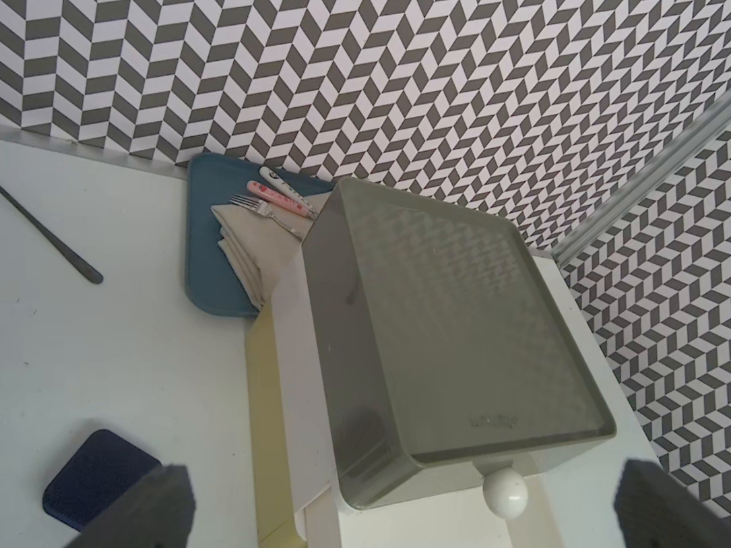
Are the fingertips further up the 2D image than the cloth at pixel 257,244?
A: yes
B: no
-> B: no
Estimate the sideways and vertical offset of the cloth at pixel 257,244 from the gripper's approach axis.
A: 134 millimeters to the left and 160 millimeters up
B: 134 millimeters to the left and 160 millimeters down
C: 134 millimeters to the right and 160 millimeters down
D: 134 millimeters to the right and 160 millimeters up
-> B: 134 millimeters to the left and 160 millimeters down
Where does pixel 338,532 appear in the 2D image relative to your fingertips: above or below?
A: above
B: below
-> B: below
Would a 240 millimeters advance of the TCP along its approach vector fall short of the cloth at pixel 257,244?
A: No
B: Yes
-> B: Yes
